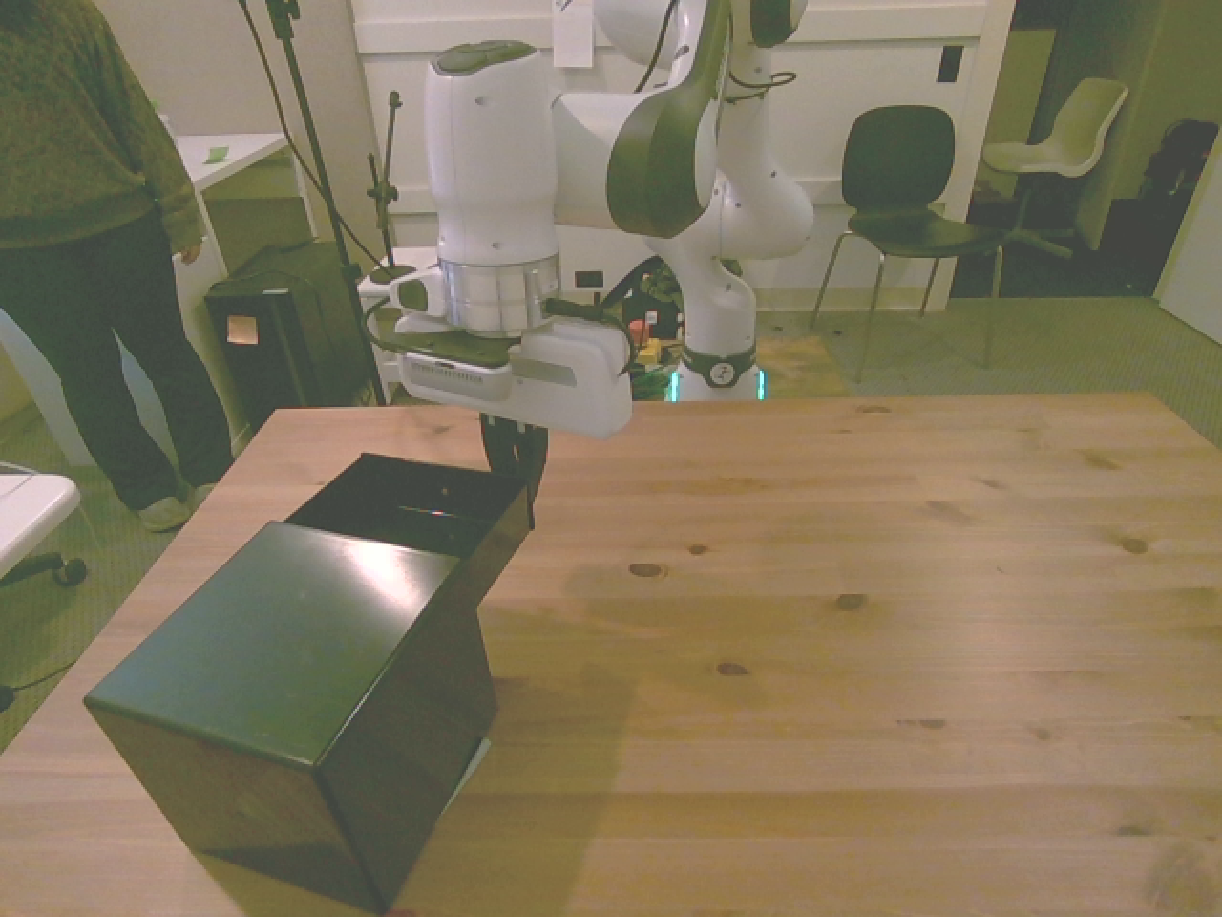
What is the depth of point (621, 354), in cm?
51.6
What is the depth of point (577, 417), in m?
0.538
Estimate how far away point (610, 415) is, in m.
0.524
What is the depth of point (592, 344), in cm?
50.8
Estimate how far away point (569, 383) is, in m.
0.531
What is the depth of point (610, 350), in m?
0.515
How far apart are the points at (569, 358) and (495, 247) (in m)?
0.088
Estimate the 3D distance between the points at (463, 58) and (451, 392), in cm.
23.6
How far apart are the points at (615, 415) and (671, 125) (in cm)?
19.6
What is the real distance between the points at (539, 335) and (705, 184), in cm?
15.5
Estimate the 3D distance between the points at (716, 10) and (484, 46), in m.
0.216
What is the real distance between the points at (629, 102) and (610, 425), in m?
0.222
